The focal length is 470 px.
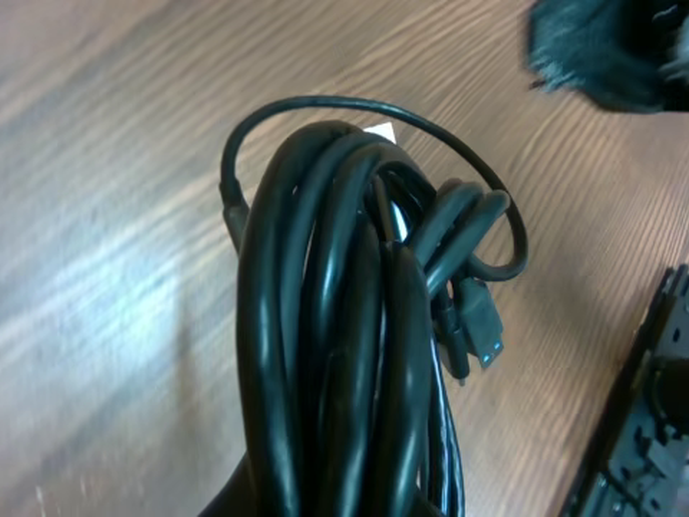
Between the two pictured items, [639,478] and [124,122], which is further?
[639,478]

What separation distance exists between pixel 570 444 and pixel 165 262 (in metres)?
0.34

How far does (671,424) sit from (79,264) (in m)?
0.45

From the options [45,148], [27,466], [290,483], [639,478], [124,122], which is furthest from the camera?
[639,478]

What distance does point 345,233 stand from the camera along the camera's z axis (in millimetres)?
78

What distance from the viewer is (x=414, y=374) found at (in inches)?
2.64

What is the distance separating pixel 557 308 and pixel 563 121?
0.679 ft

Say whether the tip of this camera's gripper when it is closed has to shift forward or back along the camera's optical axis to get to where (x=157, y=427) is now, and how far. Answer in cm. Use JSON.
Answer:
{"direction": "forward", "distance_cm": 16.8}

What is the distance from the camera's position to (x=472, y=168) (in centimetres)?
42.1

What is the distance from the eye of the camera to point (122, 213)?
0.29m

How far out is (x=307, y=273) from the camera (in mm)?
76

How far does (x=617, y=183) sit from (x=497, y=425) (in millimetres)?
307

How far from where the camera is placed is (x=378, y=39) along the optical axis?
41.6 centimetres

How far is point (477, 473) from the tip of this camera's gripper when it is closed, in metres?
0.29

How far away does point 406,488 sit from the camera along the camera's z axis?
0.06m

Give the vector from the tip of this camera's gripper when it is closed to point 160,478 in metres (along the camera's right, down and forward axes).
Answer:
(-0.100, 0.089, 0.161)

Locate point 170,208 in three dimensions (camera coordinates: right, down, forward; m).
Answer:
(-0.113, -0.032, 0.300)

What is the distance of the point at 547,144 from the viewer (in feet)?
1.54

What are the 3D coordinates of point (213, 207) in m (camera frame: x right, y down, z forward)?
(-0.088, -0.034, 0.312)

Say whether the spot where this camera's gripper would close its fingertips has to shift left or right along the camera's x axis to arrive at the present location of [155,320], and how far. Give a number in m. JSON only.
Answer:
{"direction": "left", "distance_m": 0.111}

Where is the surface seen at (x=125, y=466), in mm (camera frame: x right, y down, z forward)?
(-120, 114, 251)

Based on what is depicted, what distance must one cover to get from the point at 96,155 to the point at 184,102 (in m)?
0.07

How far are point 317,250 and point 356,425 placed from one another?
0.092ft

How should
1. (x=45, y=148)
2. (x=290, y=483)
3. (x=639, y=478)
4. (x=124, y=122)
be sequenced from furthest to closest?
(x=639, y=478) > (x=124, y=122) > (x=45, y=148) > (x=290, y=483)

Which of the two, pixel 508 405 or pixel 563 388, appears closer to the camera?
pixel 508 405

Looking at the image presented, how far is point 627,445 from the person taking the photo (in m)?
0.36

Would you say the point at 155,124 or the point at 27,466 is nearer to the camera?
the point at 27,466
